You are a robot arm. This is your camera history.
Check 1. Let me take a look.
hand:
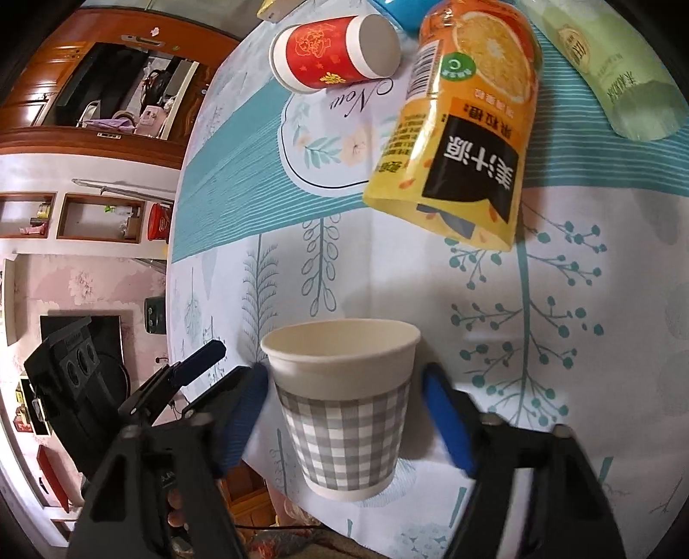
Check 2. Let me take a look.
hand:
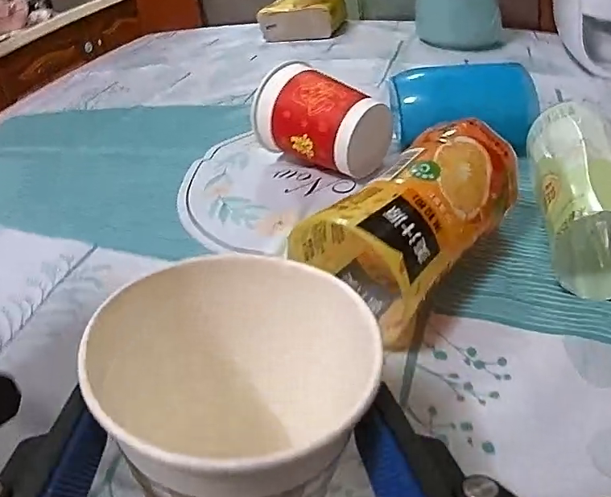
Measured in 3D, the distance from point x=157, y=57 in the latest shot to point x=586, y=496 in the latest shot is 74.4 cm.
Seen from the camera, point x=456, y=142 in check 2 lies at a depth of 23.6 cm.
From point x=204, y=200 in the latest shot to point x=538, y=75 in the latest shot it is 39.4 cm.
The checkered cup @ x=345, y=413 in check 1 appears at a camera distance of 9.2 cm.
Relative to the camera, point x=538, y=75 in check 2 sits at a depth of 47.9 cm.
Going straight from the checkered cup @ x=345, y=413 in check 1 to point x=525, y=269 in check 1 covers 10.1 cm.
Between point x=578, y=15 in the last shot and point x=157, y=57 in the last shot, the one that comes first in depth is point x=578, y=15 in the last shot.
